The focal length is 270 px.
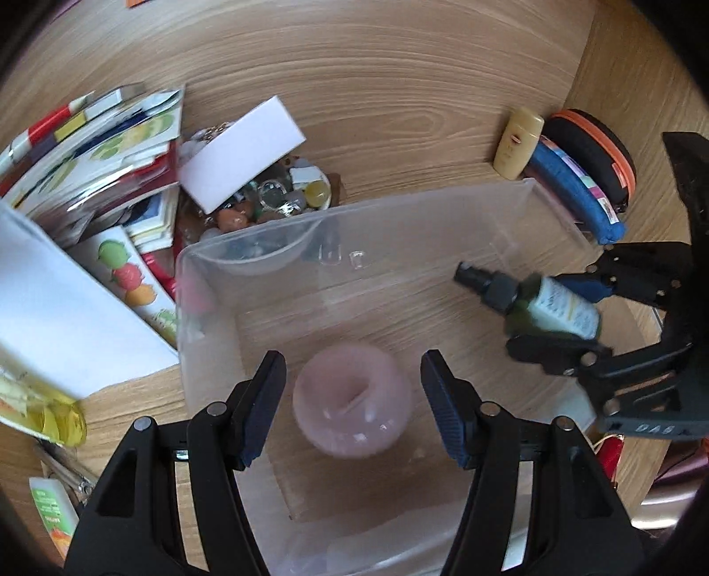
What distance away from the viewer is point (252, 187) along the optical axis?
5.80 inches

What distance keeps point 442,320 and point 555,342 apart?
0.302 feet

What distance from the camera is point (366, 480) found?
13.2 centimetres

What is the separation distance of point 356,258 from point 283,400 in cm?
10.4

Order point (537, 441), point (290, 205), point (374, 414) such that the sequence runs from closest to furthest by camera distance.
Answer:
1. point (537, 441)
2. point (374, 414)
3. point (290, 205)

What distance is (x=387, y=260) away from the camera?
0.20 metres

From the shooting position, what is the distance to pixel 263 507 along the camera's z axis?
117mm

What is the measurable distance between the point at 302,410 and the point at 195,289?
80 mm

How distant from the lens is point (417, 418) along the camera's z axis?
0.504 feet

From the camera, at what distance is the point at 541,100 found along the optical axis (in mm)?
246

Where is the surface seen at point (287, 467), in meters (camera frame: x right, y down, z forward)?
(-0.040, 0.106, 0.133)

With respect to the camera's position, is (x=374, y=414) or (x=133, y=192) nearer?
(x=133, y=192)

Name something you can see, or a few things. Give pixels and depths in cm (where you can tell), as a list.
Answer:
- cluttered wooden desk [399,89]: 19.3 cm
- clear bin [443,213]
- pink jar [352,408]: 11.8 cm

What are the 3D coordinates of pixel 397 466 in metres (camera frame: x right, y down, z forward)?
(0.026, 0.107, 0.137)

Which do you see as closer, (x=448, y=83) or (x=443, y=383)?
(x=443, y=383)

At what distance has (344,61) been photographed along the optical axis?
155mm

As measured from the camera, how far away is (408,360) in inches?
6.83

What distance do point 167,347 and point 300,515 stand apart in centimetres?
13.1
